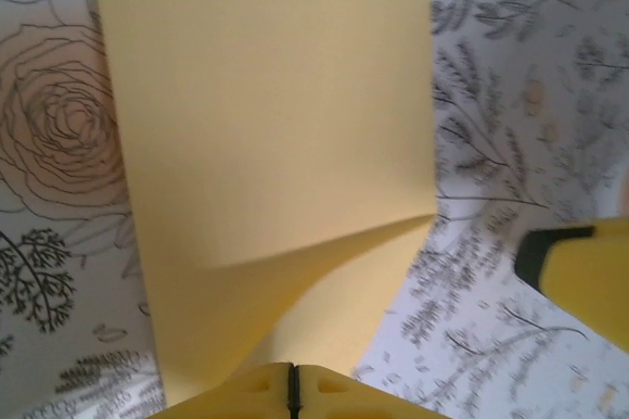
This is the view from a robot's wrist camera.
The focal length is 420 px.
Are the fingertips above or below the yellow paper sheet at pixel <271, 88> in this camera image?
The fingertips appear below the yellow paper sheet at pixel <271, 88> in the camera image.
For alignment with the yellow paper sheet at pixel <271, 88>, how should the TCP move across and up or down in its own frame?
It's 6 mm to the left and 57 mm up.
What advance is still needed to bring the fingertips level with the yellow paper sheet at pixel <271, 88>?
46 mm in the pointing direction.
